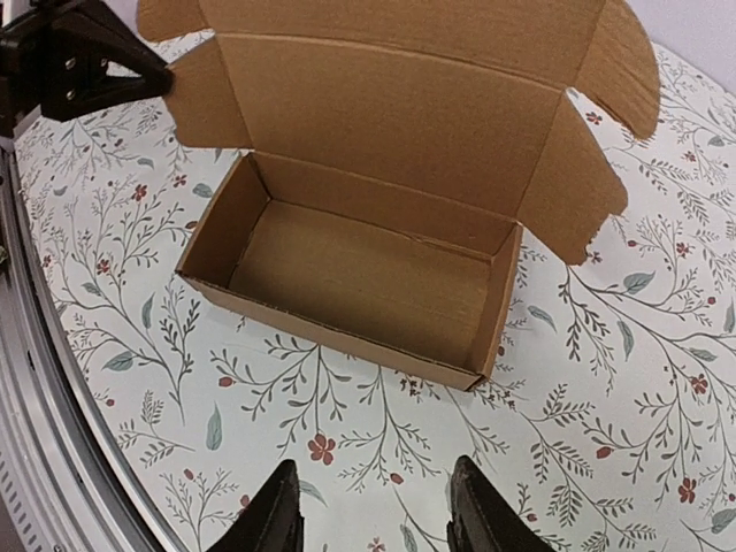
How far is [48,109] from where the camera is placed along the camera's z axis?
164mm

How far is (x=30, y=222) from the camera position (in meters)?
0.330

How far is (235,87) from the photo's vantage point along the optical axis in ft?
0.628

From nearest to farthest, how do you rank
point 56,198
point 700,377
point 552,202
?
point 552,202 < point 700,377 < point 56,198

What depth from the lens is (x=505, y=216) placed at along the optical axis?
0.208 meters

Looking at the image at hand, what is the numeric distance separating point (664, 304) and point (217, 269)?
0.316m

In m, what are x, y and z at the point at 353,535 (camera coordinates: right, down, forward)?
(-0.010, 0.155, 0.197)

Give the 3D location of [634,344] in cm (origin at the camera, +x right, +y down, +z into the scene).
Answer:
(17.9, 4.8, 22.2)

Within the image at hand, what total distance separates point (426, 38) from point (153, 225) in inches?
10.70

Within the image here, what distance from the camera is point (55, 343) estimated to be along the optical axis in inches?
10.55

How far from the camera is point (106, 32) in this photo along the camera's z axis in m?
0.152

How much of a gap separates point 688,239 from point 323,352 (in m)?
0.298

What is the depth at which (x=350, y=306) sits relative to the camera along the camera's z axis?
251 millimetres

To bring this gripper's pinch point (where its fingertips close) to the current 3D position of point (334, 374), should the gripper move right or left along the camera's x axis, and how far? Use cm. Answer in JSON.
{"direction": "left", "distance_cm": 2.3}

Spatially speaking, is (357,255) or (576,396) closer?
(576,396)

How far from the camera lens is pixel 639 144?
0.285 m

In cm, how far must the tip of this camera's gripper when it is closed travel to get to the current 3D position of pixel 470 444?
14.1

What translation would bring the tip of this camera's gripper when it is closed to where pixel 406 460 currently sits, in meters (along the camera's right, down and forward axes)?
(0.020, 0.057, 0.120)

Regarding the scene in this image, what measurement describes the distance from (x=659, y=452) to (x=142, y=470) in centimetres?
35.3

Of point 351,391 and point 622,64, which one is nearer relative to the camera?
point 622,64

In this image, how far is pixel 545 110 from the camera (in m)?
0.141

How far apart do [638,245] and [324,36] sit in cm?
25.8

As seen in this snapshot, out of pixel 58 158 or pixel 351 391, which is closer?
pixel 351 391

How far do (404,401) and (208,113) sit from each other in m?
0.209

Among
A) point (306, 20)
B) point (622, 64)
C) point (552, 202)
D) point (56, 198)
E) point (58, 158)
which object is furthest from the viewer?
point (58, 158)

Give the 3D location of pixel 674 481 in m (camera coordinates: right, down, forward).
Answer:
(0.203, 0.138, 0.180)

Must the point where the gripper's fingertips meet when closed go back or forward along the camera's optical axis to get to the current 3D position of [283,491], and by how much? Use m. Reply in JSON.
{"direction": "back", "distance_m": 0.017}
